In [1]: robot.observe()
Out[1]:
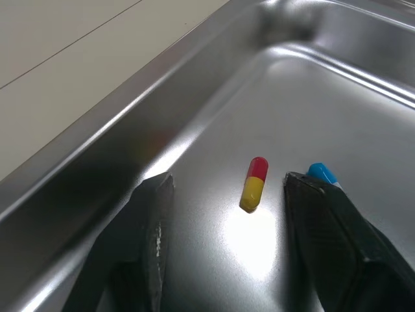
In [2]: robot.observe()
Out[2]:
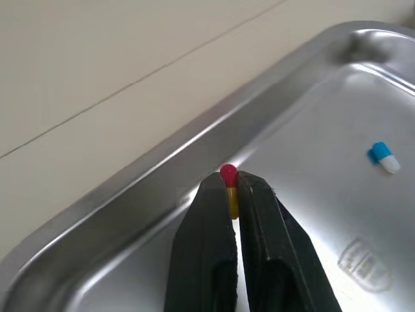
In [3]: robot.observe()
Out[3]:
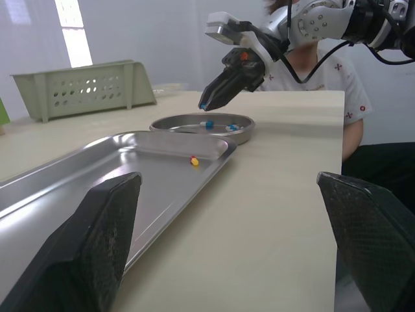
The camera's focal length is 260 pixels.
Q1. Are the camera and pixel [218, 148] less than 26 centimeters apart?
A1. No.

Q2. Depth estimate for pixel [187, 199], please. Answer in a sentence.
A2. The picture puts pixel [187, 199] at a depth of 22.4 centimeters.

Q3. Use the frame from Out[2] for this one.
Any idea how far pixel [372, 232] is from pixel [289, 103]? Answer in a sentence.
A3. Measured point to point, pixel [372, 232] and pixel [289, 103] are 9.8 centimeters apart.

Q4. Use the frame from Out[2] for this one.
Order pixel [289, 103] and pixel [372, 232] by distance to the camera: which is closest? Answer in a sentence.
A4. Comparing pixel [289, 103] and pixel [372, 232], the smaller distance from the camera belongs to pixel [372, 232].

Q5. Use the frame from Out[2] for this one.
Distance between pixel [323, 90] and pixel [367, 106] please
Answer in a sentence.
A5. Going straight from pixel [323, 90] to pixel [367, 106] covers 3.3 centimeters.

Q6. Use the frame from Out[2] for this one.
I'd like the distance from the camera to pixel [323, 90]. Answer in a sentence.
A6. In camera coordinates, pixel [323, 90] has a depth of 19.2 centimeters.

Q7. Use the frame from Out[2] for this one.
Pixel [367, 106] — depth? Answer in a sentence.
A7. The distance between the lens and pixel [367, 106] is 18.4 centimeters.

